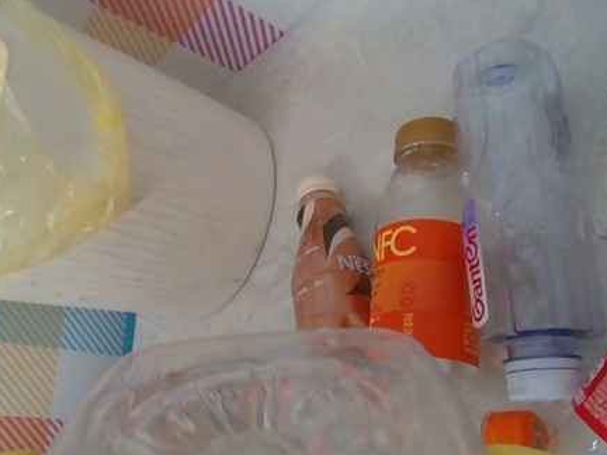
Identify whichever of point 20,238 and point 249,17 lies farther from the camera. Point 249,17.
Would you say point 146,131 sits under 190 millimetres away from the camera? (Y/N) N.
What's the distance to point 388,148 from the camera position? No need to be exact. ~417 millimetres.
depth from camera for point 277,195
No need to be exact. ~509 millimetres.
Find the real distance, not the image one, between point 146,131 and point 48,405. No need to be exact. ~429 millimetres.
